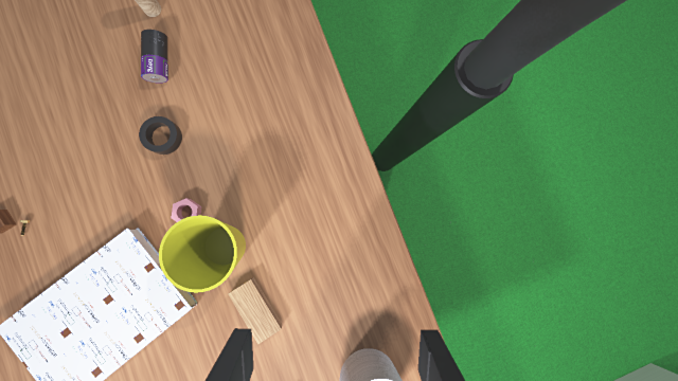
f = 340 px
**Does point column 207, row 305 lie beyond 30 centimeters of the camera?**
Yes

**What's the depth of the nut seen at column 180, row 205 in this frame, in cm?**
45.4

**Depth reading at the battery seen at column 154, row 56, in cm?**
45.3

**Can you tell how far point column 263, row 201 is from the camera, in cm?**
47.8

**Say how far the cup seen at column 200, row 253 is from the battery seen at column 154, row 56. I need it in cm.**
26.8

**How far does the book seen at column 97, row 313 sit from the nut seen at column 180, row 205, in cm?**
16.3

